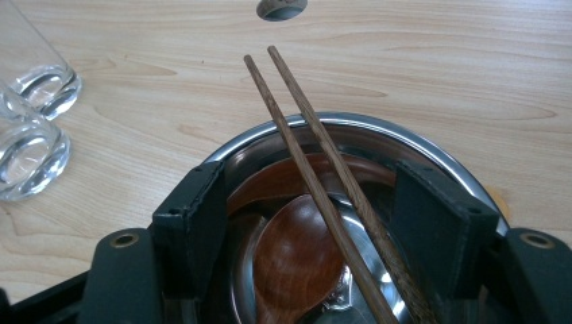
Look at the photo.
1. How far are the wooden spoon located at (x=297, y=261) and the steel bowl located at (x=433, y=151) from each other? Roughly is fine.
about 75 mm
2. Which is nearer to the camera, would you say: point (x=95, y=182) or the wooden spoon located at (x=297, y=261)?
the wooden spoon located at (x=297, y=261)
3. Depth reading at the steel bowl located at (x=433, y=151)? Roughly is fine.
about 121 mm
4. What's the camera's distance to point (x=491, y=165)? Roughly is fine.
about 166 mm
